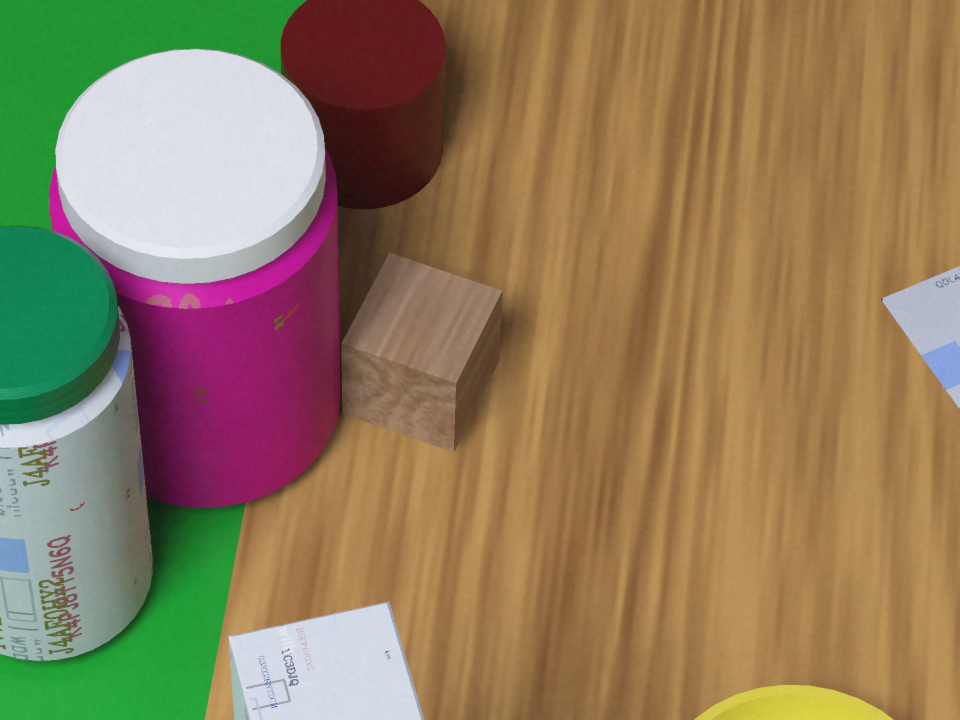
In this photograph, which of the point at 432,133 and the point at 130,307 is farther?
the point at 432,133

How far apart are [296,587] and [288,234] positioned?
12.3 centimetres

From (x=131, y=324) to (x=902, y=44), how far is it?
31.0cm

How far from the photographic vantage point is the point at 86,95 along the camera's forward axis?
3.067ft

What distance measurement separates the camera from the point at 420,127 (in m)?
1.05

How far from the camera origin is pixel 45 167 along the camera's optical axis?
1.08 m

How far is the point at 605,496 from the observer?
39.82 inches

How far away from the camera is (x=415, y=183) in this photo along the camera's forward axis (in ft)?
3.51

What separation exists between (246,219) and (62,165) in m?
0.05

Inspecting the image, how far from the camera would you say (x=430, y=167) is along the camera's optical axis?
107.2cm

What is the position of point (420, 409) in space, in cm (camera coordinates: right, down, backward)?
(-1.7, 1.4, -100.8)

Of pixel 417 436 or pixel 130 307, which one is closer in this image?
pixel 130 307

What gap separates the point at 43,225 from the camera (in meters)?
1.06

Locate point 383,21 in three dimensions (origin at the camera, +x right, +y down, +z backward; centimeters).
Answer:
(-2.9, -10.3, -105.1)

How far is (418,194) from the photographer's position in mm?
1075

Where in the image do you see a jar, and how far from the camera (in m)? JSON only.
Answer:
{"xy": [212, 264], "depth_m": 0.910}

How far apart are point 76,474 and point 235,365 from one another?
65mm

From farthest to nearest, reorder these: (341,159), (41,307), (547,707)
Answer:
(341,159) > (547,707) > (41,307)
